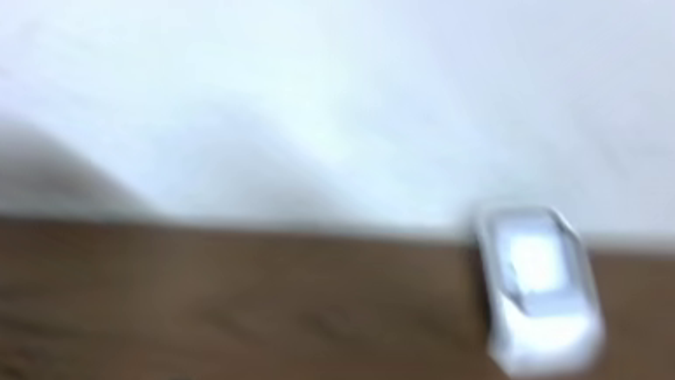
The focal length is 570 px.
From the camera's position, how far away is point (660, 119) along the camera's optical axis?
0.45 meters

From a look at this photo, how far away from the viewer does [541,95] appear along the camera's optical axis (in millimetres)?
434

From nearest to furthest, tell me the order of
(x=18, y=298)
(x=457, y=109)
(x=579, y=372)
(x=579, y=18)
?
(x=579, y=18) < (x=457, y=109) < (x=579, y=372) < (x=18, y=298)

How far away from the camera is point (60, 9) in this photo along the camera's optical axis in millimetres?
412

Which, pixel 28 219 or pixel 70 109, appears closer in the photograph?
pixel 70 109

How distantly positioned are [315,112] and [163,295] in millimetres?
225

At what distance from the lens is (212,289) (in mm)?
546

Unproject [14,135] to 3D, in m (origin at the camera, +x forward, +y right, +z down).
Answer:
(0.489, -0.248, -0.041)

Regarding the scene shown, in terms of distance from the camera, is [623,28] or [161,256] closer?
[623,28]

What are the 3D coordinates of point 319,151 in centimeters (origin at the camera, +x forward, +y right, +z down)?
(48.6, -1.3, -3.2)

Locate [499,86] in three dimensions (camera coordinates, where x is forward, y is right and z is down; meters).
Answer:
(0.429, 0.126, -0.080)

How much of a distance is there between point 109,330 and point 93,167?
139mm

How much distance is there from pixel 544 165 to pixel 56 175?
1.384ft

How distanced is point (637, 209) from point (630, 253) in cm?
7.8

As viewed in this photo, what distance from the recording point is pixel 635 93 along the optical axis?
0.43 m

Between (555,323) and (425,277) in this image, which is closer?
(555,323)

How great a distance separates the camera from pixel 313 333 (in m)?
0.52

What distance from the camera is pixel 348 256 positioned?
22.80 inches

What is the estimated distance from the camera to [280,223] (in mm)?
568

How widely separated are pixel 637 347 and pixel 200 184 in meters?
0.44

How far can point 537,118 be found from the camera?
45.0 cm

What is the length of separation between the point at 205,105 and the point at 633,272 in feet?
1.52

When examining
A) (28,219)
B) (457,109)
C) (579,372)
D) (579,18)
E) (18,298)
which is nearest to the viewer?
(579,18)
